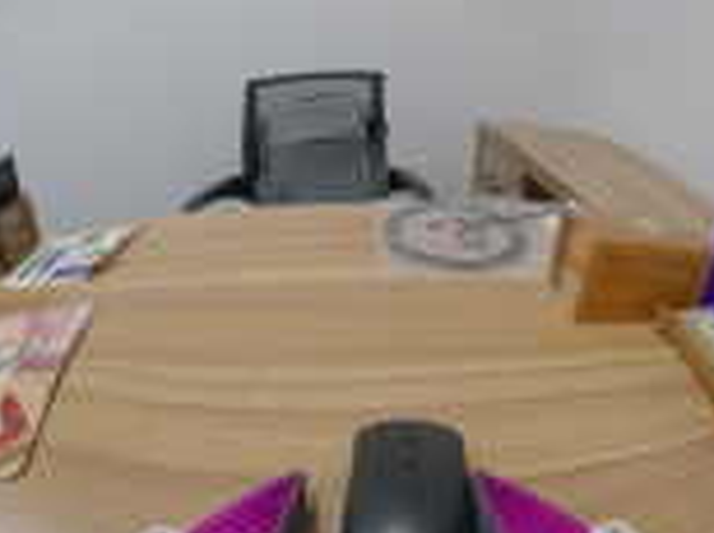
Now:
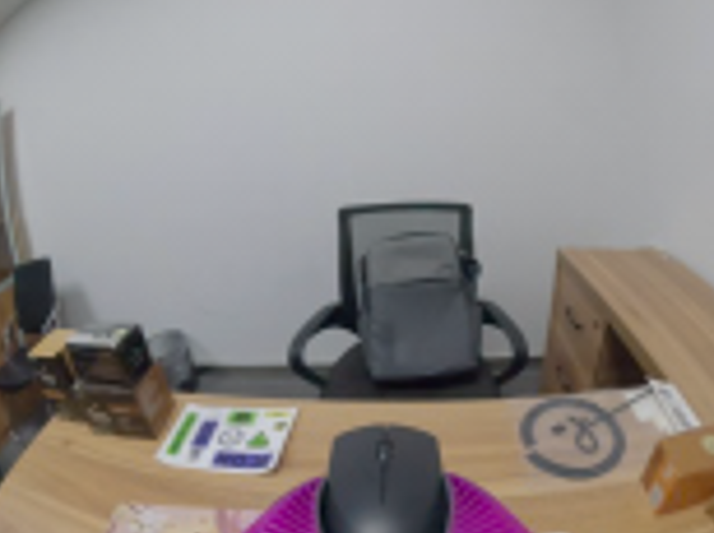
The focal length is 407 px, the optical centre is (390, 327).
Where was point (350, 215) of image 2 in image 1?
[257, 87]
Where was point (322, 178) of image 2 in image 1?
[240, 64]
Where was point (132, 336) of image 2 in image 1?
[2, 163]
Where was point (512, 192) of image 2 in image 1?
[437, 76]
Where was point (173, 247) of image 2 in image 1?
[95, 149]
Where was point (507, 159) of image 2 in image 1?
[433, 44]
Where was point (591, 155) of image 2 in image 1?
[525, 45]
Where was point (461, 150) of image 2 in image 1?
[384, 34]
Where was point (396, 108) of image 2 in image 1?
out of view
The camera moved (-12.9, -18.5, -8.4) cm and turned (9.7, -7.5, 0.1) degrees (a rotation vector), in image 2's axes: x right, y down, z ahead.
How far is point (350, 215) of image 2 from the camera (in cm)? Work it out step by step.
Match in image 1: (257, 87)
Lens distortion: too large to triangulate
Depth ~ 124.5 cm
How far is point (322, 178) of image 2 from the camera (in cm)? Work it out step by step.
Match in image 1: (240, 64)
Lens distortion: too large to triangulate
Depth ~ 154.9 cm
